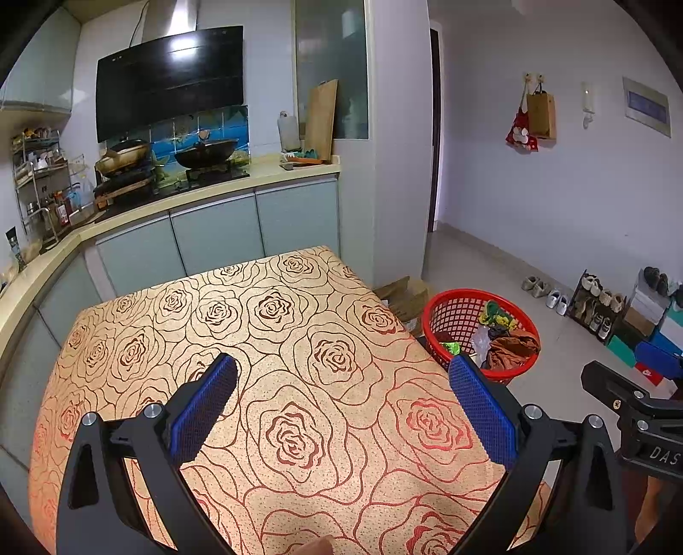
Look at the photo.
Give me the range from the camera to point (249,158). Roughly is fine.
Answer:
Roughly 1.36 m from the viewpoint.
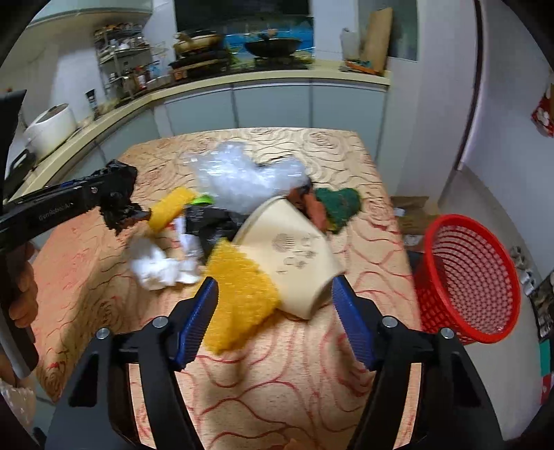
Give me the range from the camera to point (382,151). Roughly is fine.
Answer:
Roughly 0.97 m from the viewpoint.
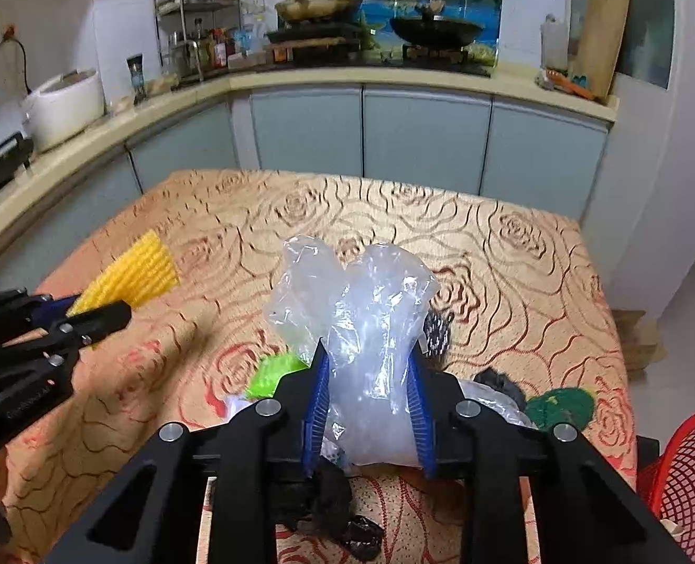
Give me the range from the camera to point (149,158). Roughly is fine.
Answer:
Roughly 0.63 m from the viewpoint.
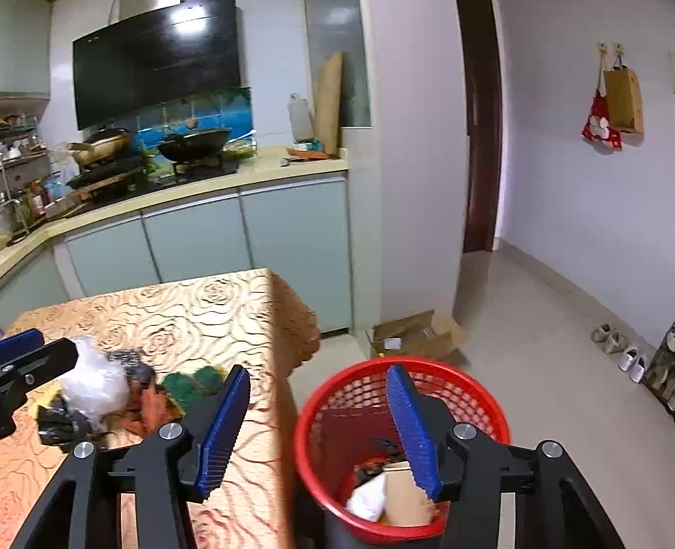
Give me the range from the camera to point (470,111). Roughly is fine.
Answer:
Roughly 1.70 m from the viewpoint.
